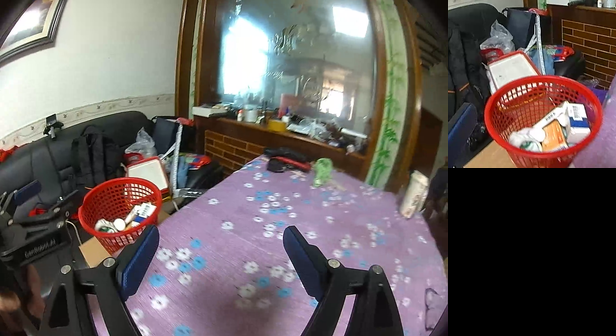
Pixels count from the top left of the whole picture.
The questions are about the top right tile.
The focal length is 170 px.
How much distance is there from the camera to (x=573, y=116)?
312 millimetres

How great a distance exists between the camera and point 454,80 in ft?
2.426

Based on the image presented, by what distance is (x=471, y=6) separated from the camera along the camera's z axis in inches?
43.96

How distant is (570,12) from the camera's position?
42.71 inches

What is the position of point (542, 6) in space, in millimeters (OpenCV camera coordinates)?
(82, -666, 1404)

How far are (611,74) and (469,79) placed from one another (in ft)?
2.820

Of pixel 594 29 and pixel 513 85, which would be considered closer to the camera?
pixel 513 85

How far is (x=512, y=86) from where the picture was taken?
1.195 feet

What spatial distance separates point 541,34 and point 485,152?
0.975 m

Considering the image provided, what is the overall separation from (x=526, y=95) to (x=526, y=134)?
0.102 metres

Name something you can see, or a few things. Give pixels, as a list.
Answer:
- red basket [543, 117]

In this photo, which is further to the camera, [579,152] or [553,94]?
[553,94]

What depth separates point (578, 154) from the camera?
25.4cm

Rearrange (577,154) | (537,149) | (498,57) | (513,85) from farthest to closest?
(498,57) > (513,85) > (537,149) > (577,154)

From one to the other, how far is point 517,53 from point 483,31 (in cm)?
34.1

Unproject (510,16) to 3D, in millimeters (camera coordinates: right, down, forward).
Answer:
(-152, -453, 1107)

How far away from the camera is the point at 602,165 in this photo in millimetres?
221

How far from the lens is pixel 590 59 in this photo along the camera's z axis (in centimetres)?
112.9
